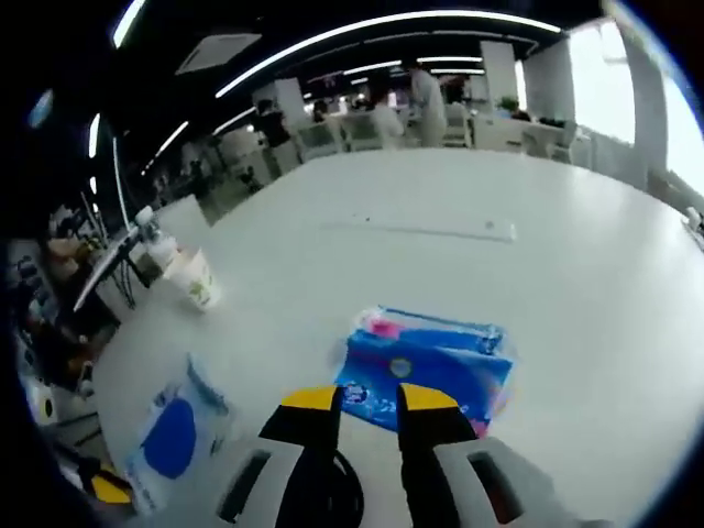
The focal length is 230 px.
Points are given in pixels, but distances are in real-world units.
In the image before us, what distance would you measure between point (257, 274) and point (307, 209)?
0.218m

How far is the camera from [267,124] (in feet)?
8.641

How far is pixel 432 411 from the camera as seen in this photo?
7.6cm

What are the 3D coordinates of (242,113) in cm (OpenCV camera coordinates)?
(-210.8, -284.0, 296.6)

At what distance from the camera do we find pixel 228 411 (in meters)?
0.161

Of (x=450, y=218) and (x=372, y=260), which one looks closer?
(x=372, y=260)

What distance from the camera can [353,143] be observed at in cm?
231.0

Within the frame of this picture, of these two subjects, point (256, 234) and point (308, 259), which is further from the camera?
point (256, 234)

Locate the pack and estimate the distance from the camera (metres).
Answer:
[429, 369], 0.161 metres

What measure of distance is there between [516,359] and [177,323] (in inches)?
17.96

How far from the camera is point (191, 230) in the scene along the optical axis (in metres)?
1.505

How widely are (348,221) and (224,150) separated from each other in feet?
14.407

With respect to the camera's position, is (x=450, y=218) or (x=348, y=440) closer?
(x=348, y=440)

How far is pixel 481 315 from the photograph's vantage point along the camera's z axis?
0.685 ft

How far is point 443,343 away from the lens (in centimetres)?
16.7

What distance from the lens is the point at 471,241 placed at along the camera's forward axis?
299 millimetres

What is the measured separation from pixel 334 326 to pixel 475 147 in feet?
9.719

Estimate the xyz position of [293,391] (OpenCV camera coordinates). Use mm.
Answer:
(-63, 106, 187)
